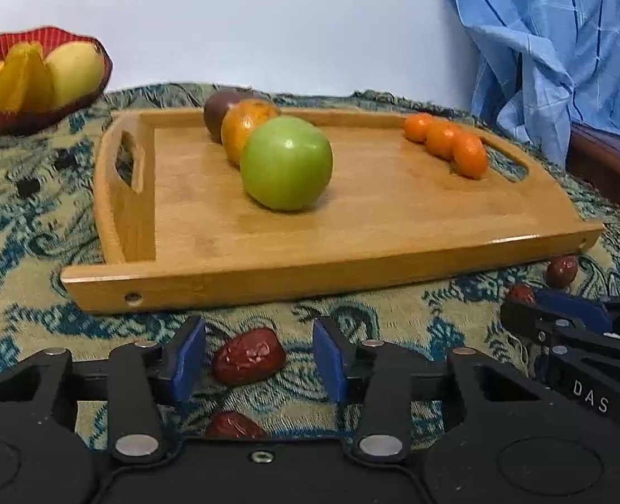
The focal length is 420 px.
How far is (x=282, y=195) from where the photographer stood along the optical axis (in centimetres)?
25.2

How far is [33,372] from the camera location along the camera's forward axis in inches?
3.08

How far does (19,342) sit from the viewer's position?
15.8cm

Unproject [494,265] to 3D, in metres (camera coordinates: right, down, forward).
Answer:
(0.123, 0.011, 0.258)

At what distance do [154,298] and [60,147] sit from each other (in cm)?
24.5

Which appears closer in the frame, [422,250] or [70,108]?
[422,250]

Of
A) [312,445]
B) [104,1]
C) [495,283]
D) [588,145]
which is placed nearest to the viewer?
[312,445]

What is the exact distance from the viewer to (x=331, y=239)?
252mm

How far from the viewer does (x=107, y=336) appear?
175 mm

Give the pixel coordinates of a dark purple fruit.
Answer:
(216, 110)

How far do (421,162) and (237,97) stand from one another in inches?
7.13

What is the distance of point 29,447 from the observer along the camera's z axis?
50 millimetres

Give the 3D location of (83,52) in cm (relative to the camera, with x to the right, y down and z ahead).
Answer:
(-26.2, -23.5, 39.7)

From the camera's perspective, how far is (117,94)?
17.69 inches

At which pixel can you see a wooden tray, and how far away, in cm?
(375, 252), 21.3 cm

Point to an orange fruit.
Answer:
(247, 124)

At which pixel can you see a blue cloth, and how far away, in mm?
[554,12], 658 mm

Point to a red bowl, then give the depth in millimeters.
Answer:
(32,73), 347 millimeters

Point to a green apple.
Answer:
(286,163)

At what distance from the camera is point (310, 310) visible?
21.4cm

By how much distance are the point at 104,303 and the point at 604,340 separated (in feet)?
0.738

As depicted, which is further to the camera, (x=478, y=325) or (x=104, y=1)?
(x=104, y=1)

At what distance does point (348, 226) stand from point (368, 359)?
168 millimetres
